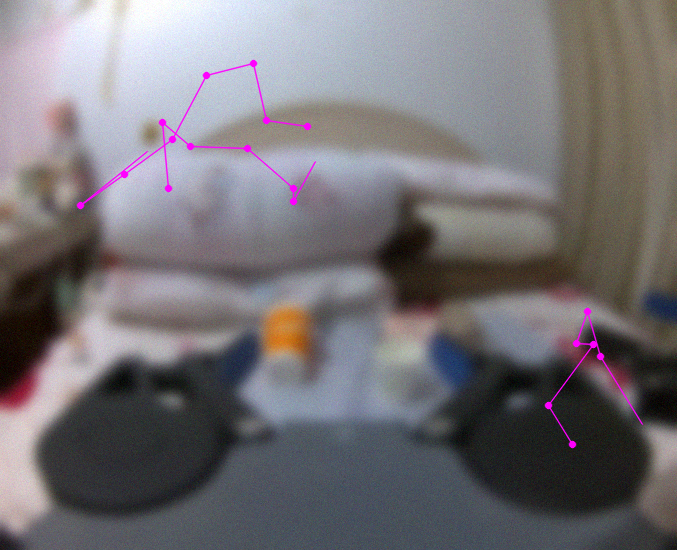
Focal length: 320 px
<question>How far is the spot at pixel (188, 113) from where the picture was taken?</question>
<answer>1026 mm or so.</answer>
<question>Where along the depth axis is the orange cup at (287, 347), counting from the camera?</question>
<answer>Estimated at 442 mm.</answer>
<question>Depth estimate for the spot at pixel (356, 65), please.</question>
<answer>Maybe 1043 mm.</answer>
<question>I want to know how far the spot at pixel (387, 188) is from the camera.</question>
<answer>I'd say 606 mm.</answer>
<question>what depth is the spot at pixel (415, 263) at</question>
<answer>773 mm.</answer>
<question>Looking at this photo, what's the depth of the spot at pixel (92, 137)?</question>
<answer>It's 982 mm away.</answer>
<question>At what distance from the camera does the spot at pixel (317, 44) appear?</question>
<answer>1002 mm from the camera.</answer>
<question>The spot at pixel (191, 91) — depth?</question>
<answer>I'd estimate 1002 mm.</answer>
